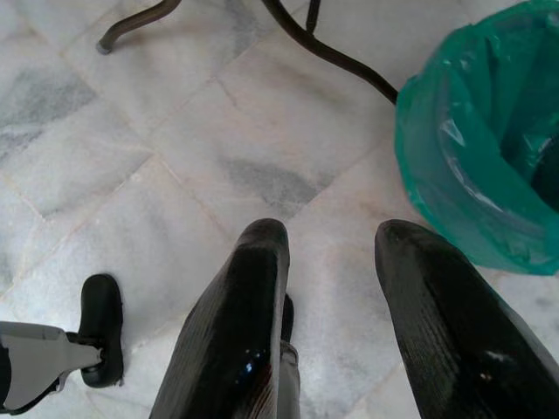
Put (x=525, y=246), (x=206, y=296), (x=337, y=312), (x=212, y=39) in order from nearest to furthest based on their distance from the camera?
(x=206, y=296)
(x=525, y=246)
(x=337, y=312)
(x=212, y=39)

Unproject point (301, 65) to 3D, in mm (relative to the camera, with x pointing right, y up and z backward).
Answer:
(44, 289, -718)

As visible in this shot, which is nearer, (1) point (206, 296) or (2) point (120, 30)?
(1) point (206, 296)

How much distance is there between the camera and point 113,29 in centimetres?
65.8

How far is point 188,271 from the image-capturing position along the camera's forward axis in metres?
0.653

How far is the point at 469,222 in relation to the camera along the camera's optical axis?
40.9 cm

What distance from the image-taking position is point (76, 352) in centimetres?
50.0

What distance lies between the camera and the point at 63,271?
26.13 inches

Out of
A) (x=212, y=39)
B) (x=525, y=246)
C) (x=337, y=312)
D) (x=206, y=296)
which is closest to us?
(x=206, y=296)

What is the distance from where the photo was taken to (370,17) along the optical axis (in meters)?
0.729

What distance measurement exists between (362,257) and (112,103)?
1.929ft

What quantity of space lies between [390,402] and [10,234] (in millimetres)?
776

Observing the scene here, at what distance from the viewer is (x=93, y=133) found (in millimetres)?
710

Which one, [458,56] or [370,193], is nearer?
[458,56]

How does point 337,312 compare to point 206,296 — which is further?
point 337,312

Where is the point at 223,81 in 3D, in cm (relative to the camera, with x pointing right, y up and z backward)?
(-11.7, 25.5, -71.8)

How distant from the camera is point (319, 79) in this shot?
2.333ft

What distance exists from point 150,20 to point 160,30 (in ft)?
0.498

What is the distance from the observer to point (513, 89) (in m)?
0.447

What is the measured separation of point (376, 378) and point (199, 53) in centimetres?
71.5

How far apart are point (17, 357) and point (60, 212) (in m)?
0.363

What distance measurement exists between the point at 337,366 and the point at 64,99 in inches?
29.67

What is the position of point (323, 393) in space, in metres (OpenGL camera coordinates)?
(0.076, -0.327, -0.615)
